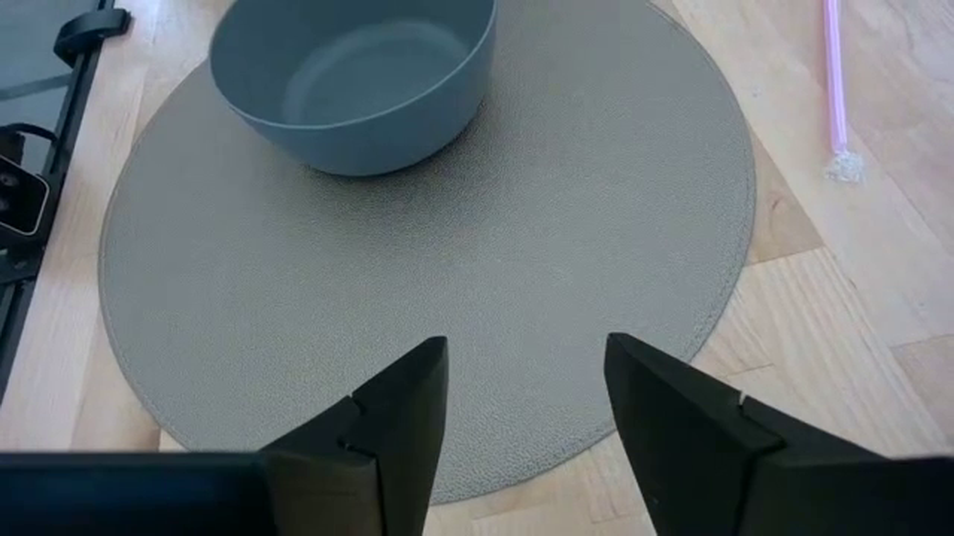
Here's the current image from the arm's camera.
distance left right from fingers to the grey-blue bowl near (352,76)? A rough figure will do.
left by 0.10 metres

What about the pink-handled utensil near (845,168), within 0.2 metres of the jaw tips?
no

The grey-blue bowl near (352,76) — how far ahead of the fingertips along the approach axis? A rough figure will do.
0.26 metres

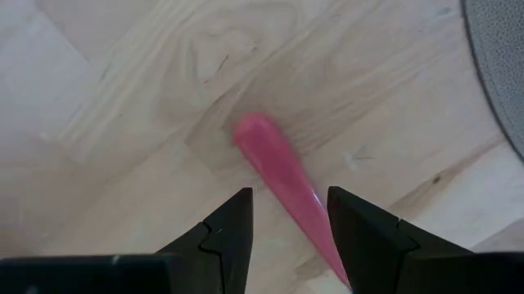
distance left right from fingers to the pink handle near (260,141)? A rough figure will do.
left by 0.01 metres

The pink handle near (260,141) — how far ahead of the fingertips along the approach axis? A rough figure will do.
0.01 metres

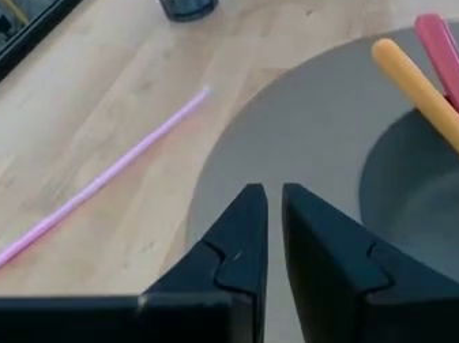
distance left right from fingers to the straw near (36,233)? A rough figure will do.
left by 0.16 metres

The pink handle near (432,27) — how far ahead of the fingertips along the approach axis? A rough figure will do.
0.16 metres

